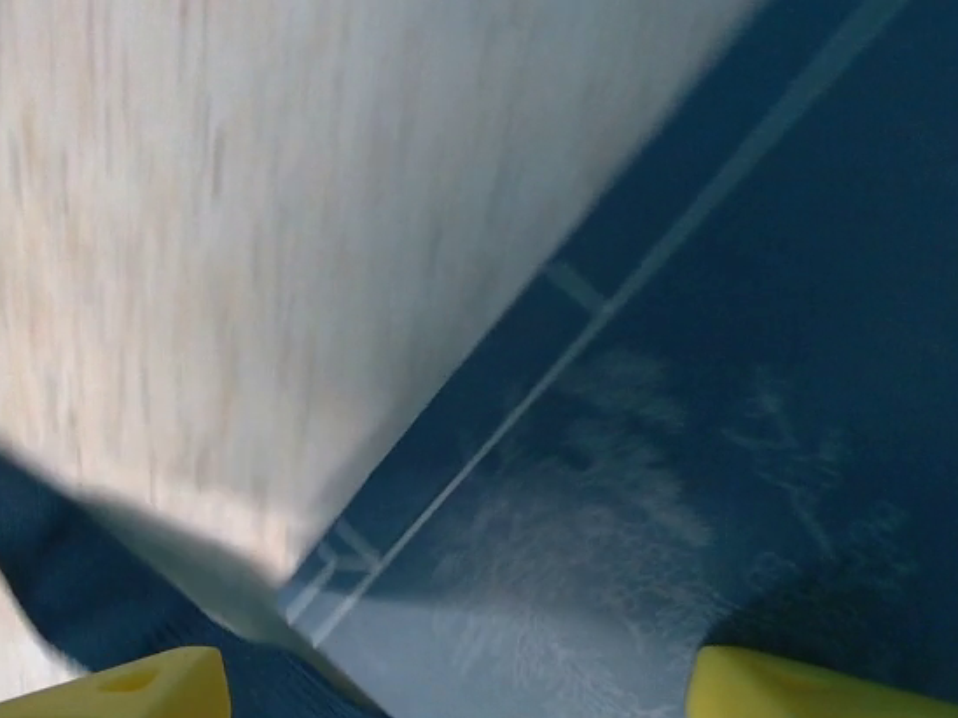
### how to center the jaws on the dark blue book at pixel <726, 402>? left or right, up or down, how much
Right 3.1 cm, up 4.0 cm.

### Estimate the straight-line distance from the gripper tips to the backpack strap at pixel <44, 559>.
Approx. 9.3 cm.

